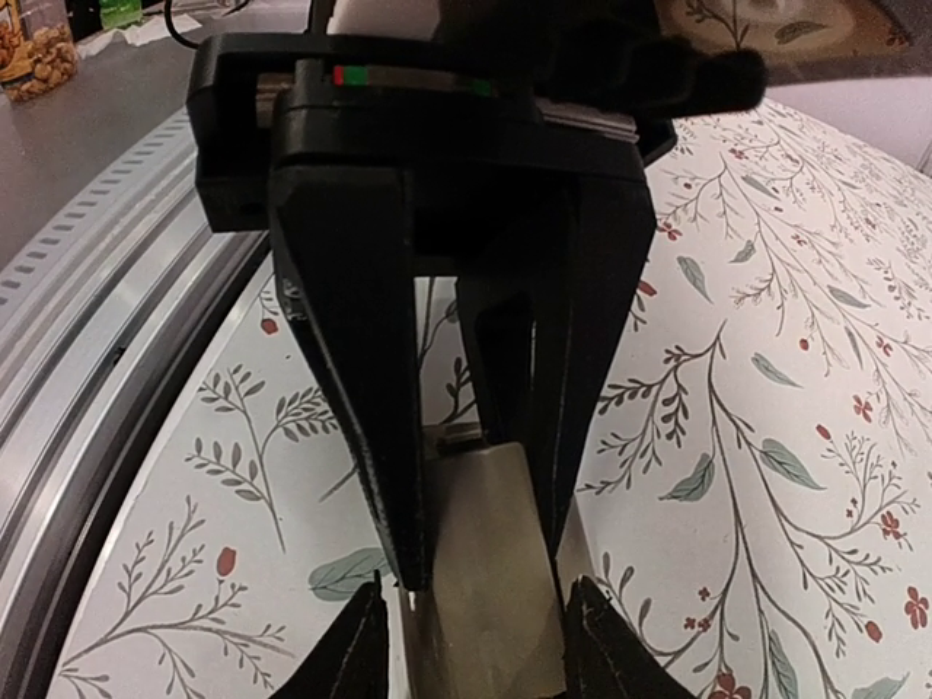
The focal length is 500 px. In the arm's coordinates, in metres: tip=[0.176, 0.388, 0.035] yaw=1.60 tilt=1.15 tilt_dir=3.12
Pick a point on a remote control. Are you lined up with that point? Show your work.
Remote control: at (488, 583)
Spot straight below the gripper: (474, 600)
Gap right in the picture ≈ 0.002 m
Gap up in the picture ≈ 0.002 m
Picture right, in the arm's axes = (cos(yaw), sin(yaw)) = (cos(1.60), sin(1.60)) = (-0.029, 1.000)
Picture up, in the arm's axes = (-sin(yaw), cos(yaw)) = (-1.000, -0.029)
Move = gap right × picture right + gap up × picture up = 0.002 × (-0.029, 1.000) + 0.002 × (-1.000, -0.029) = (-0.002, 0.002) m
Goal = tip + move = (0.176, 0.388) + (-0.002, 0.002) = (0.174, 0.390) m
Length of the move = √((-0.002)² + 0.002²) = 0.003 m
Lined up (within 0.02 m)? 0.003 < 0.02, so yes
